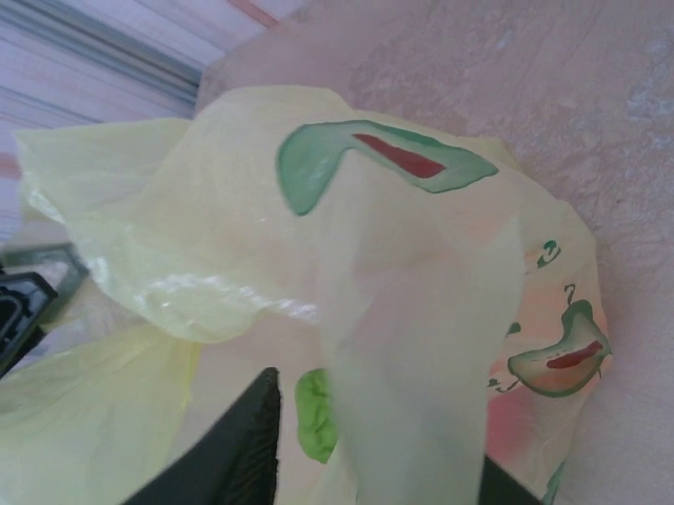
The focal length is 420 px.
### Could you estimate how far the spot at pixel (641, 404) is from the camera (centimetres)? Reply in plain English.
The scene depth at the spot at pixel (641, 404) is 21.8 centimetres.

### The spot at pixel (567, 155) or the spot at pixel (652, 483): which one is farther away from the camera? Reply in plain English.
Between the spot at pixel (567, 155) and the spot at pixel (652, 483), the more distant from the lens is the spot at pixel (567, 155).

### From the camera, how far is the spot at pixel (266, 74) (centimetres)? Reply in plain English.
The spot at pixel (266, 74) has a depth from the camera of 59.7 centimetres.

